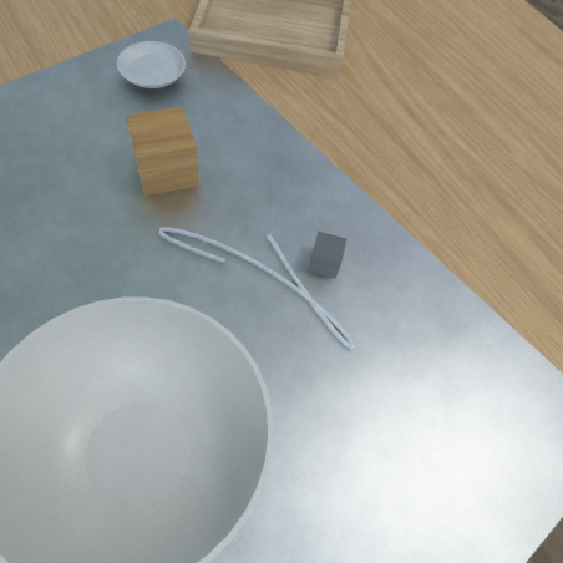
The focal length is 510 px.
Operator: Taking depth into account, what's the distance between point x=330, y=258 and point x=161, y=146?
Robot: 153 millimeters
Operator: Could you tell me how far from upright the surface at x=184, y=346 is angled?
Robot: 32 deg
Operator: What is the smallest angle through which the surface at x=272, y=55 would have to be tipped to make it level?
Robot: 90 deg
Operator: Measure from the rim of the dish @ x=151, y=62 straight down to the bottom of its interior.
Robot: 8 millimeters
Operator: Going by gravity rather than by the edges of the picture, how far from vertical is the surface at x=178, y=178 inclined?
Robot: 0 deg
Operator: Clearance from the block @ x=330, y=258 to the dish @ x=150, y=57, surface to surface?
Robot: 211 millimeters
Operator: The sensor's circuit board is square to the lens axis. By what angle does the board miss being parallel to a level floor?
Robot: 31 deg
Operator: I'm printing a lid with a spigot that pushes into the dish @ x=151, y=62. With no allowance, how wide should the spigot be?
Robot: 60 millimeters
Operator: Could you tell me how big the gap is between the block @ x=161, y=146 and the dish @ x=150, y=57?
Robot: 69 millimeters
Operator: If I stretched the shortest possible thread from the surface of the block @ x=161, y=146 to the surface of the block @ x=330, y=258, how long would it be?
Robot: 110 millimeters
